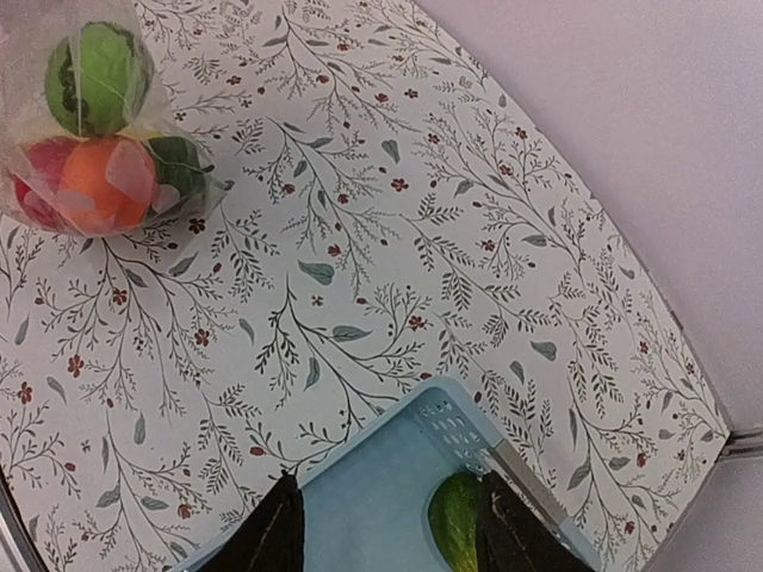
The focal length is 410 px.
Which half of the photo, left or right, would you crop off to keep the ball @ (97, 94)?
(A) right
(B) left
A
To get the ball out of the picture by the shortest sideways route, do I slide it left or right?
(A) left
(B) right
A
